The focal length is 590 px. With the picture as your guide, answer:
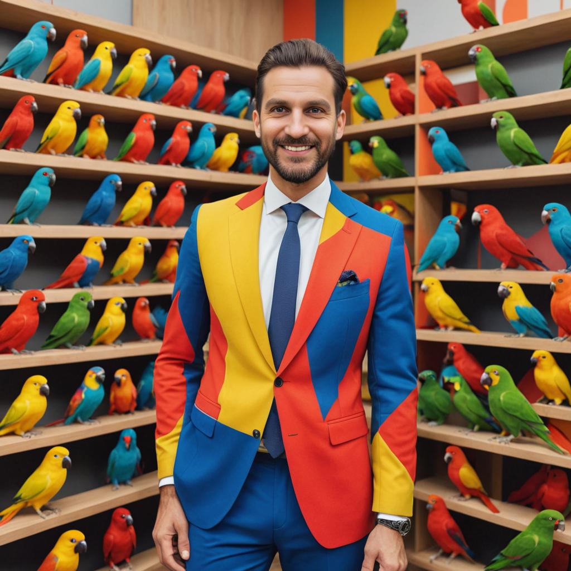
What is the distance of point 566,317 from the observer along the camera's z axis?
197 cm

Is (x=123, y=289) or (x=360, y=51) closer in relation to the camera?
(x=123, y=289)

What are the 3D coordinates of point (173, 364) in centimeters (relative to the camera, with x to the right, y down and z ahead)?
(-26, 18, 137)

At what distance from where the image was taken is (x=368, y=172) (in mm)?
2789

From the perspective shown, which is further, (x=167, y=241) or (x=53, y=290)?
(x=167, y=241)

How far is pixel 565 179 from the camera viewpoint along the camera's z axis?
220 cm

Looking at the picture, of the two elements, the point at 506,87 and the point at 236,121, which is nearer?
the point at 506,87

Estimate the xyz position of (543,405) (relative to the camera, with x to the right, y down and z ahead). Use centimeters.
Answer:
(92, 42, 207)

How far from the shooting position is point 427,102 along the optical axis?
2.55 metres

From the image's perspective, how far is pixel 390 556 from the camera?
1176 millimetres

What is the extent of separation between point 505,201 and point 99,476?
7.00 ft

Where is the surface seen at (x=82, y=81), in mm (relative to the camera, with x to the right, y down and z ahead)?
(-783, -788, 2256)

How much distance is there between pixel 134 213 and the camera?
247cm

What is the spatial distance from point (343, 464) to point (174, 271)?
161cm

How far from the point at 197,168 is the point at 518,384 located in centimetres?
169

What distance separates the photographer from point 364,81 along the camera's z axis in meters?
3.03

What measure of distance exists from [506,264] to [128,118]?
1.69 m

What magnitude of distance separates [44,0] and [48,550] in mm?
2231

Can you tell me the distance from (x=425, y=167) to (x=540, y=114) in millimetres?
493

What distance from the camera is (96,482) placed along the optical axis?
8.39 ft

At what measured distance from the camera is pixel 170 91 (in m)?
2.60
